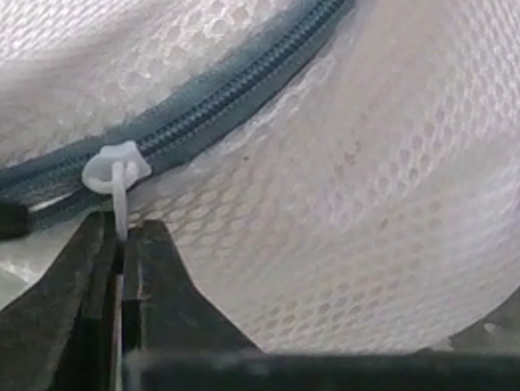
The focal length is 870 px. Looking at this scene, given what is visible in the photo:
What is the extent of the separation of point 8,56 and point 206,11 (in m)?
0.036

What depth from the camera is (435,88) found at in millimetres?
170

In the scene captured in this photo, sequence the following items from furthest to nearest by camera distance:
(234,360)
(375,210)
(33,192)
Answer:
(375,210)
(33,192)
(234,360)

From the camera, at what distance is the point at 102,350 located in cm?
9.4

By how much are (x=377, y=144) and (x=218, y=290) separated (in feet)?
0.130

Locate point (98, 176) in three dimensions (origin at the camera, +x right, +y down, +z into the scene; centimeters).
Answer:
(-2.6, -0.3, 13.4)

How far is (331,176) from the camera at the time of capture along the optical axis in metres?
0.159

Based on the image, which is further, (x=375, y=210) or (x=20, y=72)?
(x=375, y=210)

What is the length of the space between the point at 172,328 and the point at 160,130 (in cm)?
4.9

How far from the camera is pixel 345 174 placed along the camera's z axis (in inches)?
6.34

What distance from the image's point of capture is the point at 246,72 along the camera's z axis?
13.6 centimetres

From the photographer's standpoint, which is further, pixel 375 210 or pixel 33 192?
pixel 375 210

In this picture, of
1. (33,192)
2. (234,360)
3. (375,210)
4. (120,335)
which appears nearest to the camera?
(234,360)

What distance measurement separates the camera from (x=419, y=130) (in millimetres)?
169

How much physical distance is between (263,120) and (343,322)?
2.33 inches

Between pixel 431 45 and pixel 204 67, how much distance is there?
0.052 metres

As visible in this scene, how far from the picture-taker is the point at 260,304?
169mm

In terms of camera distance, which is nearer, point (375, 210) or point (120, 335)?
point (120, 335)

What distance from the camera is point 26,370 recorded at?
8.1 centimetres

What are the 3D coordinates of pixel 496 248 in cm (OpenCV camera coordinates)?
(5.1, 1.1, 19.9)

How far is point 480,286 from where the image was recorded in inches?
8.07

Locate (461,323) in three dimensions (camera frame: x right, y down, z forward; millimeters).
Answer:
(46, 30, 212)

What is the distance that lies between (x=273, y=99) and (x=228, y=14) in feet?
0.052
